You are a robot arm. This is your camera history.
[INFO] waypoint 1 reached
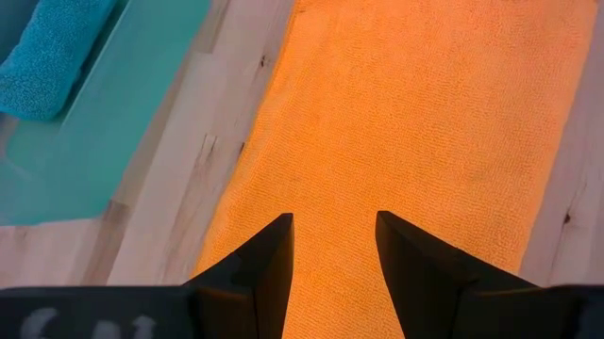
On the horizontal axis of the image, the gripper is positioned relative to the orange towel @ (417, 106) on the left.
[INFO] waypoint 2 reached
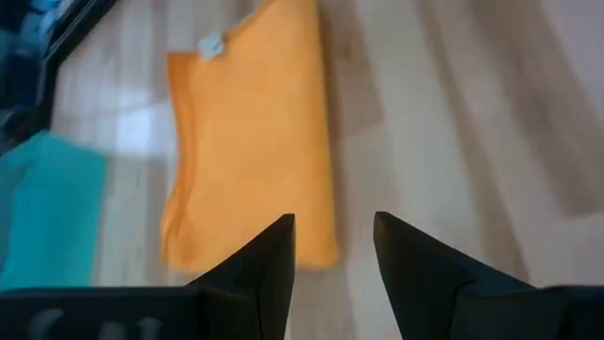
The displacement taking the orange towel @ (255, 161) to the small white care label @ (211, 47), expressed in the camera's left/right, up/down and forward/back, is 0.05 metres left, 0.11 metres up and 0.05 metres forward.
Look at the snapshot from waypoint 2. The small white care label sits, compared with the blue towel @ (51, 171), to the right in the photo.
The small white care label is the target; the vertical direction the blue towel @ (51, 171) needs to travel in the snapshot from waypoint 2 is up.
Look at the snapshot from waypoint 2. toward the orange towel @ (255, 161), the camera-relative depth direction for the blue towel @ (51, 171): closer
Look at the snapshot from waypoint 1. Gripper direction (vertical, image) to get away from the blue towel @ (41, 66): down.
